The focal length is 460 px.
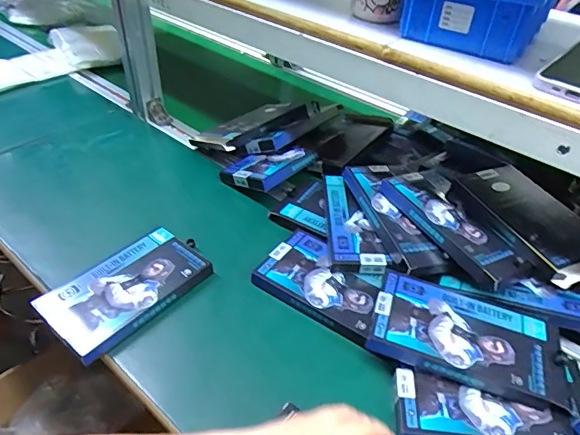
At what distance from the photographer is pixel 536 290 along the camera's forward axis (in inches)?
19.13

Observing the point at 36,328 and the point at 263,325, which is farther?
the point at 36,328

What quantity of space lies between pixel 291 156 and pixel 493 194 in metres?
0.27

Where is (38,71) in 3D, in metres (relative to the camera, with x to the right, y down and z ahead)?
(-0.547, -0.319, 1.003)

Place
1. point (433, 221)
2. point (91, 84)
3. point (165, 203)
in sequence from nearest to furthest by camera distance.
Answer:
1. point (433, 221)
2. point (165, 203)
3. point (91, 84)

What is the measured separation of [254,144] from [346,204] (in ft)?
0.59

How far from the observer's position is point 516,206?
537 millimetres

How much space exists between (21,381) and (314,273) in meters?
0.68

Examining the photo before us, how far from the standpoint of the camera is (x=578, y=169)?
40.2 cm

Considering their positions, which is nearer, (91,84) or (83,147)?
(83,147)

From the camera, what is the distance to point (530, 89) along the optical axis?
1.376 ft

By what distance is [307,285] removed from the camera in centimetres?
50.6

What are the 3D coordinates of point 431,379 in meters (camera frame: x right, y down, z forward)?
(0.131, 0.151, 0.427)

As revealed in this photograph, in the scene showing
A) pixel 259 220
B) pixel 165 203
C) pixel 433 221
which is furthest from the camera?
pixel 165 203

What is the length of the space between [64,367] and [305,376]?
64.2cm

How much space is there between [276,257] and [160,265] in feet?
0.44

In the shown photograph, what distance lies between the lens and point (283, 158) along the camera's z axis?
2.199 feet

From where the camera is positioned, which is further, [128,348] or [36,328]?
[36,328]

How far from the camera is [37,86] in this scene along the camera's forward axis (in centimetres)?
91.6

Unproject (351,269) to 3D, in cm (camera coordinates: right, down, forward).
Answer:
(7.0, 6.0, 52.1)

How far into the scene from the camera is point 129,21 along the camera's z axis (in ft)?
2.21

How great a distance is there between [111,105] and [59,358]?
493 millimetres

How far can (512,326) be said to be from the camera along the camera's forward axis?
1.489 ft
